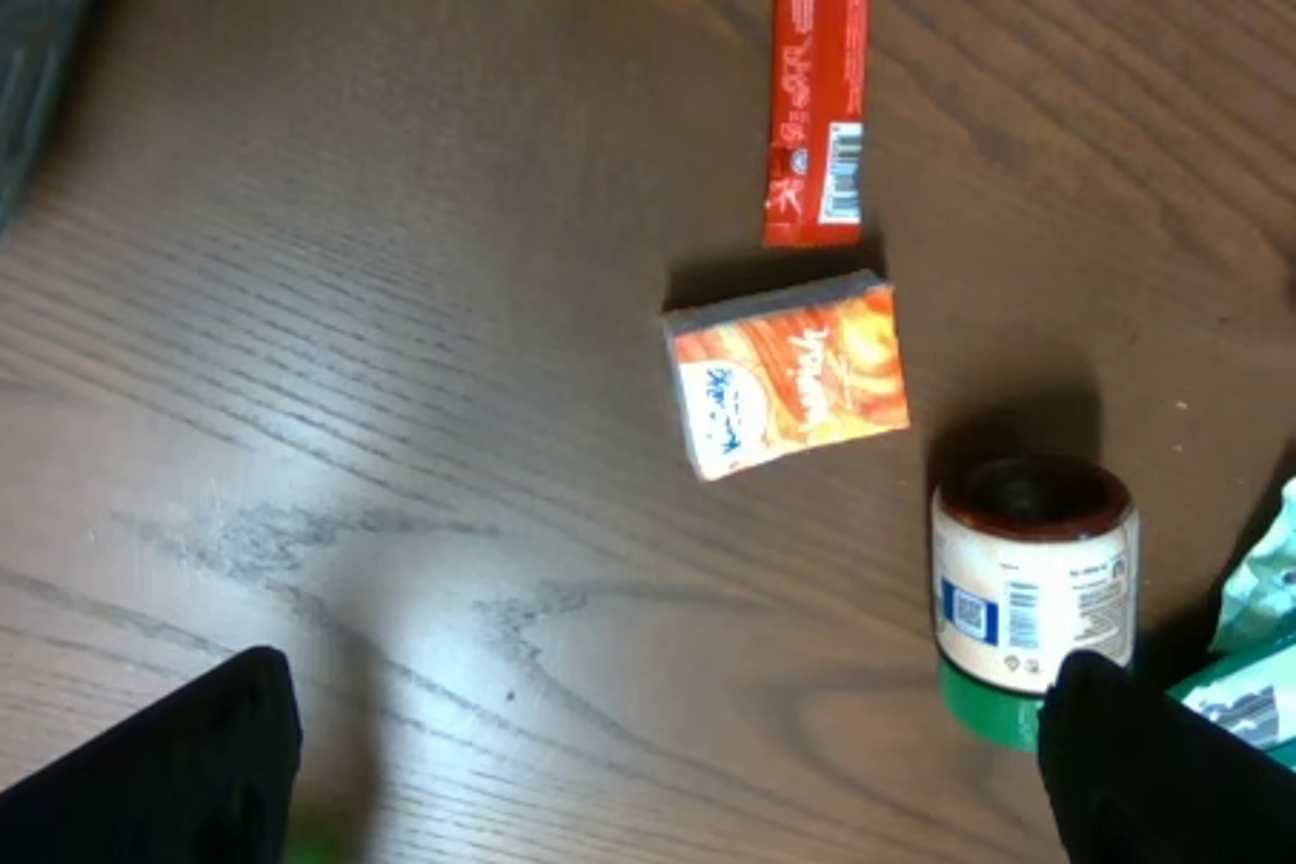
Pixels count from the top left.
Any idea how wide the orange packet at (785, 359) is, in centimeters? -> about 7.0 centimeters
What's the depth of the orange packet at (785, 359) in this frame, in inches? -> about 11.5 inches
